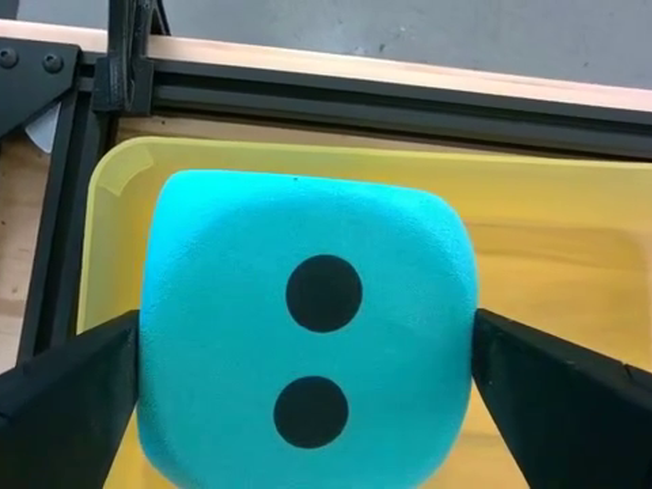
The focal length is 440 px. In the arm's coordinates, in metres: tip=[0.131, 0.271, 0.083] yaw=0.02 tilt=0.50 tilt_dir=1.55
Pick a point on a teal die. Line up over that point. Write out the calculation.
Teal die: pixel (306, 341)
Where the gripper would land: (309, 325)
Gap right in the image ≈ -0.002 m
Gap up in the image ≈ -0.003 m
Image right, in the arm's axes = (cos(yaw), sin(yaw)) = (cos(0.02), sin(0.02)) = (1.000, 0.020)
Image up, in the arm's axes = (-sin(yaw), cos(yaw)) = (-0.020, 1.000)
Move = gap right × image right + gap up × image up = -0.002 × (1.000, 0.020) + (-0.003) × (-0.020, 1.000) = (-0.002, -0.003) m
Goal = tip + move = (0.131, 0.271) + (-0.002, -0.003) = (0.129, 0.268) m
Length of the move = √((-0.002)² + (-0.003)²) = 0.004 m
Lined up already (within 0.02 m)? 0.004 < 0.02, so yes
